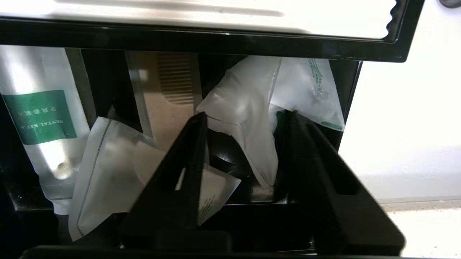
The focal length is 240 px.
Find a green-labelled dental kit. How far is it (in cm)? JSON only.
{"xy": [43, 118], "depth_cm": 12.6}
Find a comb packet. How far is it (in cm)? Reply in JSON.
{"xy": [169, 93], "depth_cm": 13.5}
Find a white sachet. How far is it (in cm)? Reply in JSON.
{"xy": [241, 122], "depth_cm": 13.7}
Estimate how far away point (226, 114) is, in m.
0.14
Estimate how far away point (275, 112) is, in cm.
14.0
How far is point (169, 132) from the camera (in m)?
0.14
